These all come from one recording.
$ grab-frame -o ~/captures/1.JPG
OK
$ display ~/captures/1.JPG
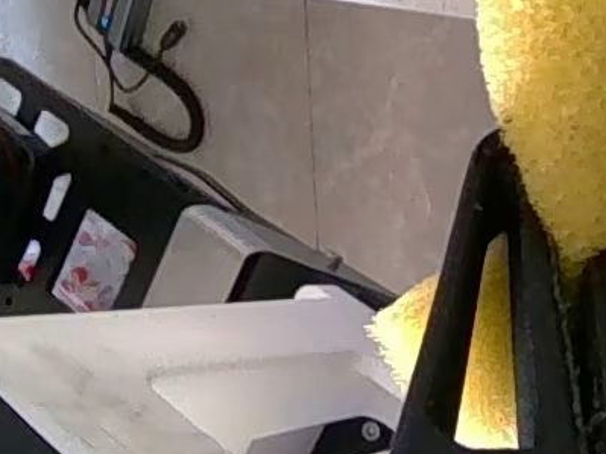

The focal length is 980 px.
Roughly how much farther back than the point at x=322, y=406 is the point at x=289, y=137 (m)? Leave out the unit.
1.30
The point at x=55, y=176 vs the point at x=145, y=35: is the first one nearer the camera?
yes
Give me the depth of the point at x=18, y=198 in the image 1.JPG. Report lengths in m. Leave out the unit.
0.62
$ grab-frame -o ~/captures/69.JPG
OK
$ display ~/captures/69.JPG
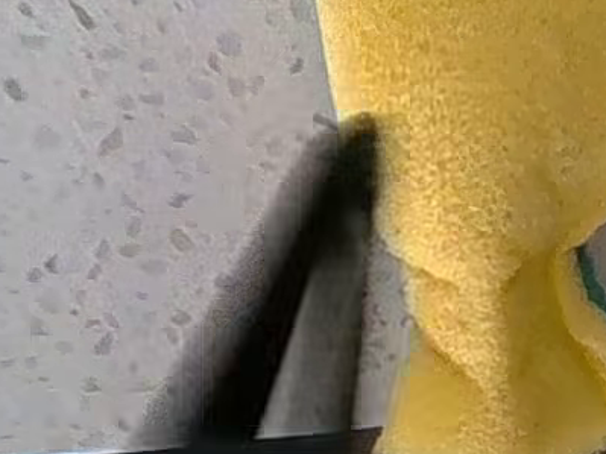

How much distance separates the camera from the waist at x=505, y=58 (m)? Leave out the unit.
0.13
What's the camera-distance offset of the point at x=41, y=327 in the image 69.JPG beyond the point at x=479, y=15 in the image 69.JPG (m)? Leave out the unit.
0.03
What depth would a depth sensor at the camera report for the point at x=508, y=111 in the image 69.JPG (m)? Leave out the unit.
0.13
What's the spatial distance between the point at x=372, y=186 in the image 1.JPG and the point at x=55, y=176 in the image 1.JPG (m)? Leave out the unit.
1.05
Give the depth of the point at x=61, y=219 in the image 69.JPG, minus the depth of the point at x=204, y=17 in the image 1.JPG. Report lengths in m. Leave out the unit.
-1.63
